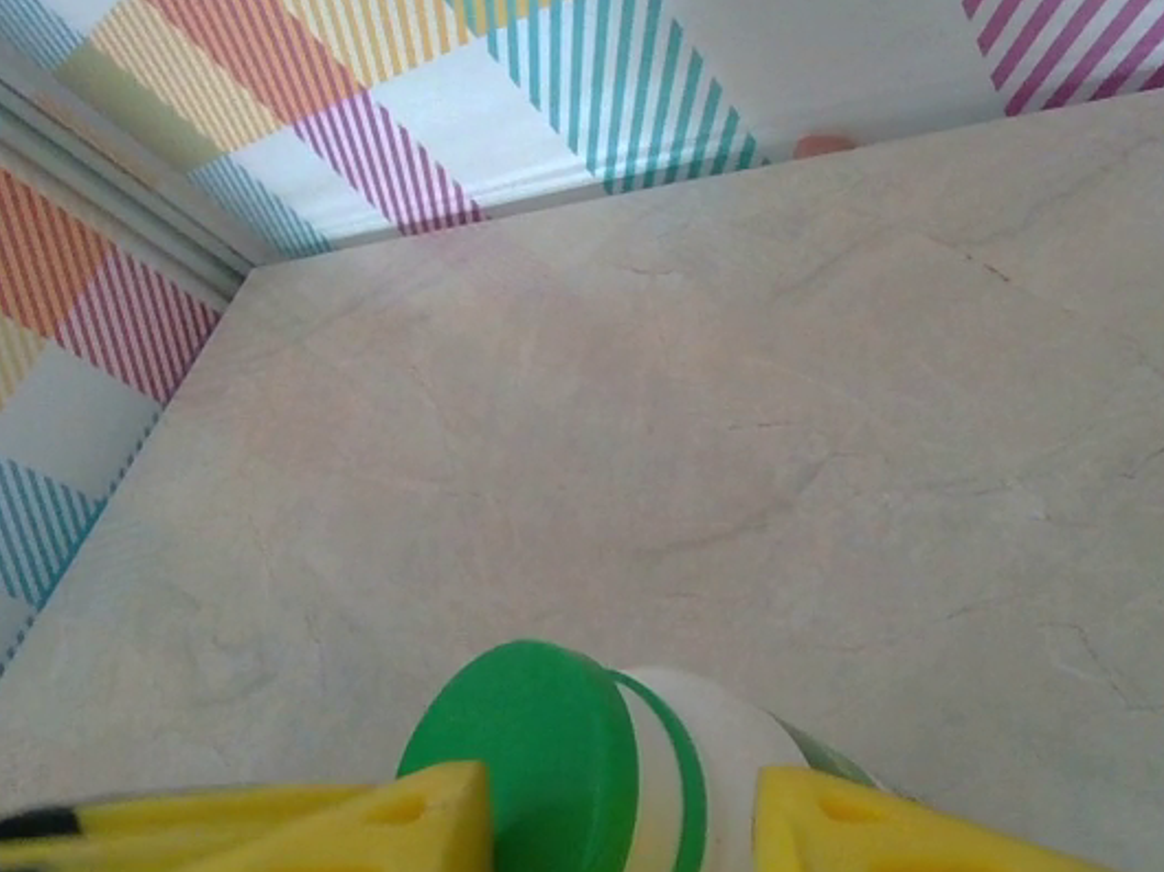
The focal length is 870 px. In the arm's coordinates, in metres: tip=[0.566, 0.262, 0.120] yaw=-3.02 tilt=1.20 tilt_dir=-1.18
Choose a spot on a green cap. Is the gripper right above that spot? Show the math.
Green cap: at (521, 805)
Going straight down, the gripper lands at: (620, 814)
Error right in the image ≈ -0.009 m
Error up in the image ≈ 0.001 m
Image right, in the arm's axes = (cos(yaw), sin(yaw)) = (cos(-3.02), sin(-3.02)) = (-0.993, -0.121)
Image up, in the arm's axes = (-sin(yaw), cos(yaw)) = (0.121, -0.993)
Move = error right × image right + error up × image up = -0.009 × (-0.993, -0.121) + 0.001 × (0.121, -0.993) = (0.009, 0.000) m
New position = tip + move = (0.566, 0.262) + (0.009, 0.000) = (0.575, 0.262) m
Distance to move = √(0.009² + 0.000²) = 0.009 m
Lined up (within 0.02 m)? 0.009 < 0.02, so yes
